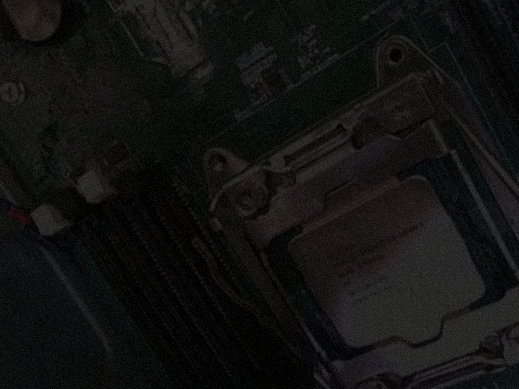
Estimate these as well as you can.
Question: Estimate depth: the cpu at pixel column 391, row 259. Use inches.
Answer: 5.8 inches

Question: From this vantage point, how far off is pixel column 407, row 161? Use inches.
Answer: 5.5 inches

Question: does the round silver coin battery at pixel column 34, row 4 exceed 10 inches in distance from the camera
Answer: nope

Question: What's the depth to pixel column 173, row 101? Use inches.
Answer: 6.3 inches

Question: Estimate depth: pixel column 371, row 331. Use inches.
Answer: 6.0 inches

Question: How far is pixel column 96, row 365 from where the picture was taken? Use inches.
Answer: 6.7 inches

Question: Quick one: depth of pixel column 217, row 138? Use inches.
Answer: 6.3 inches

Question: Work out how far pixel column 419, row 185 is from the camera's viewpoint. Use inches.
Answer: 5.5 inches

